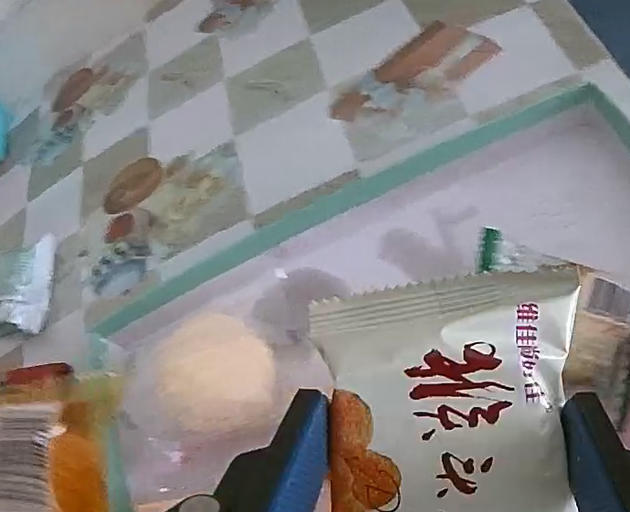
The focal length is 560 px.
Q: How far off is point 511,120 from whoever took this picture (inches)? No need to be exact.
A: 10 in
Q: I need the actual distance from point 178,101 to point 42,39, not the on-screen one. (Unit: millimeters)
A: 207 mm
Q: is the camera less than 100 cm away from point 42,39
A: yes
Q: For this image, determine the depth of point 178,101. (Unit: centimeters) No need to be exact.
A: 39 cm
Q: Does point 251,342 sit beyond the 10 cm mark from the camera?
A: yes
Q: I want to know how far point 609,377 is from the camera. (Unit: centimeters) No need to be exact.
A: 19 cm
